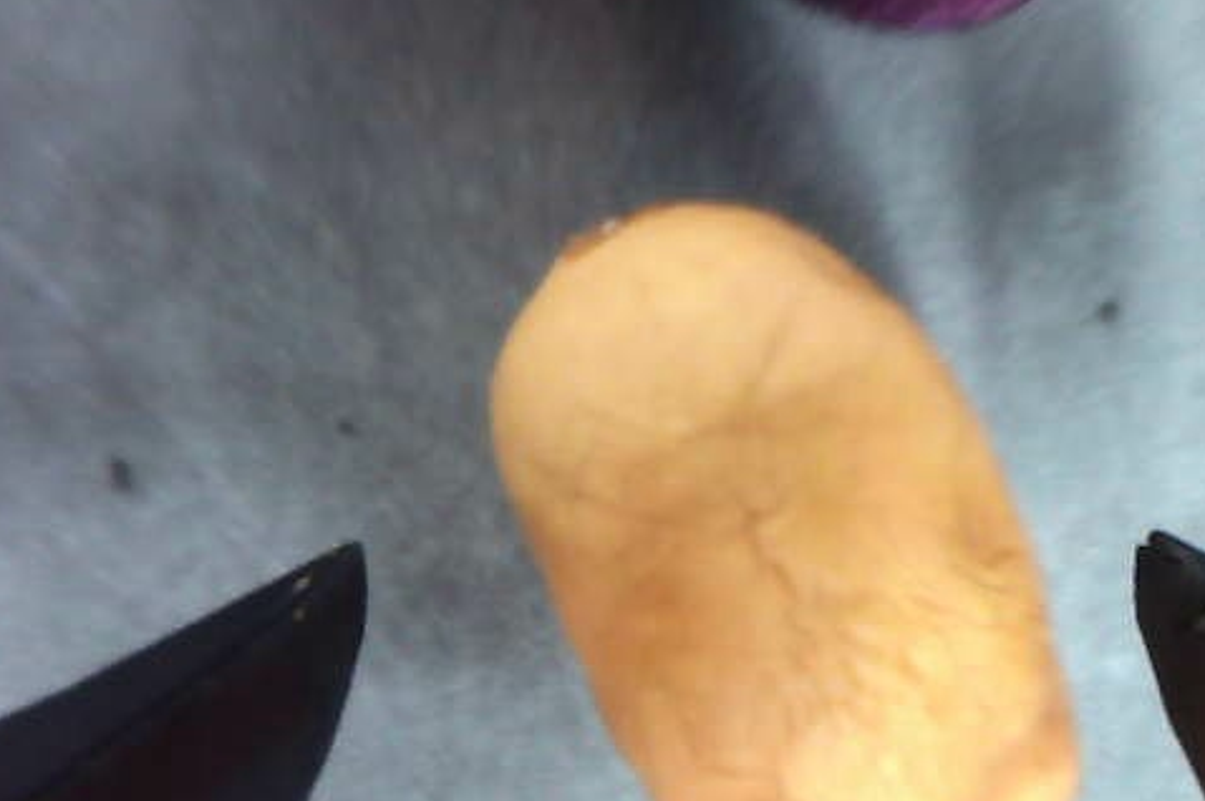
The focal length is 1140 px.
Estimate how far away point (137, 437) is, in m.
0.16
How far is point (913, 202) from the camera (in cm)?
18.2
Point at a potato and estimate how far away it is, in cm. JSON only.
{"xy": [782, 557], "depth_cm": 12.0}
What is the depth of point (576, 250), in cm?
13.2
